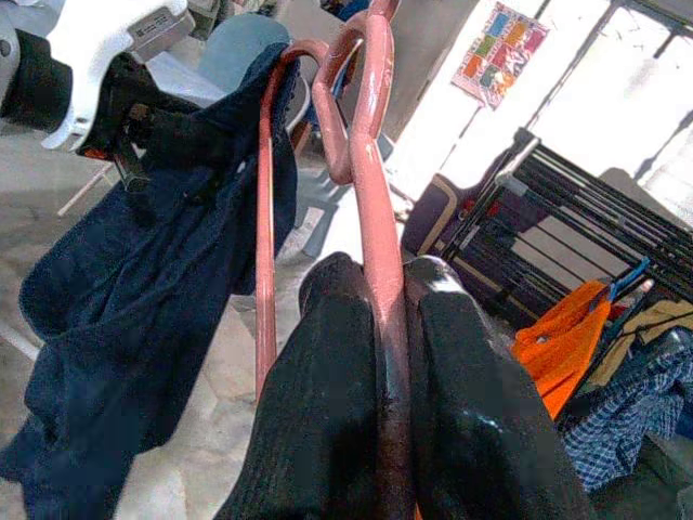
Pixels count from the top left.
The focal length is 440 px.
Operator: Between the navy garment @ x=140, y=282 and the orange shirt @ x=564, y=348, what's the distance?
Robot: About 71.8 centimeters apart.
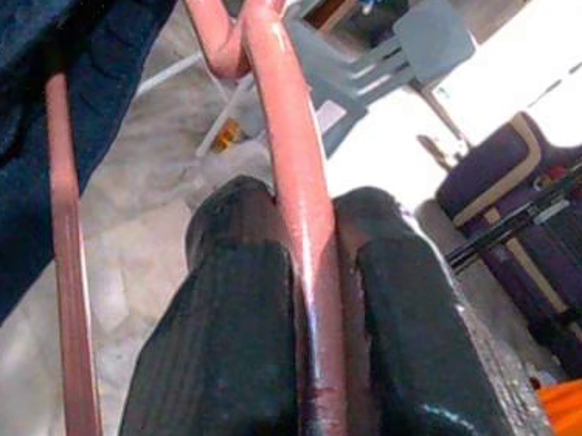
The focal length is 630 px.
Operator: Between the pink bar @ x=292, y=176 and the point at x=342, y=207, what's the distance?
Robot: About 0.8 centimeters apart.
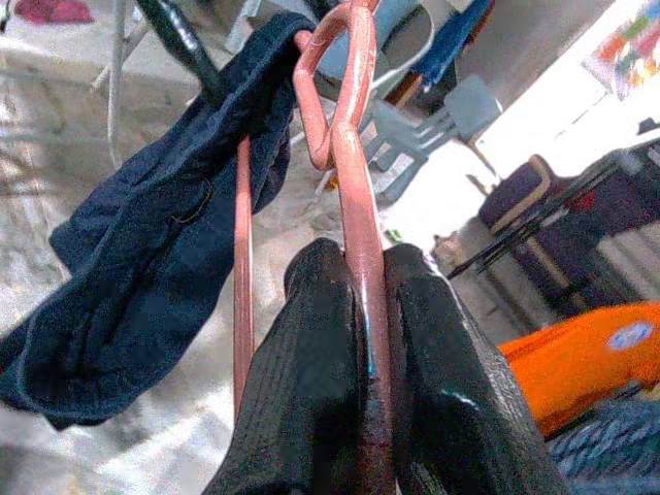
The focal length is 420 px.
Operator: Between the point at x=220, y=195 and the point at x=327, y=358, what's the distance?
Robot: About 21.5 centimeters apart.
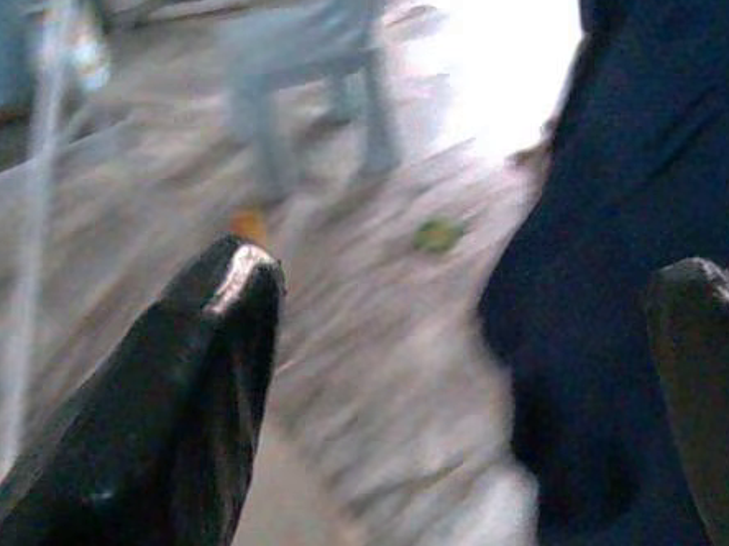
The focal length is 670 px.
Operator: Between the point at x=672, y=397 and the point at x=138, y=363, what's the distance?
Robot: About 7.1 centimeters apart.
